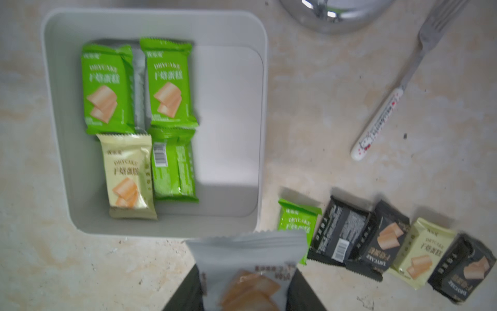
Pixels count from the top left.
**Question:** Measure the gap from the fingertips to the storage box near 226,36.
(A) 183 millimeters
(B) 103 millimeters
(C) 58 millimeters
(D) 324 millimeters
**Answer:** A

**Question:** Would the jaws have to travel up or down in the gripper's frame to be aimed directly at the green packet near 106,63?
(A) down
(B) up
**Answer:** B

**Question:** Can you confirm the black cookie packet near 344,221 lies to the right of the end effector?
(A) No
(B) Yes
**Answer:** B

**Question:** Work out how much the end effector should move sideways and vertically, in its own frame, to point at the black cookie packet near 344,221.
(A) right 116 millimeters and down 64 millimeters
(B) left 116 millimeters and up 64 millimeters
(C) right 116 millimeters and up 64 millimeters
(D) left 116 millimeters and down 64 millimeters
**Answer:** A

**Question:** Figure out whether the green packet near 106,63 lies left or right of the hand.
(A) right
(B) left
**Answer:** B

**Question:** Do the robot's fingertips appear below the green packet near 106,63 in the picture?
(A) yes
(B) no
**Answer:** A

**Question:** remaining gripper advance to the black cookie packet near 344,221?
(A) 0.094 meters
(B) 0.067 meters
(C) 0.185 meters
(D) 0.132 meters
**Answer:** A

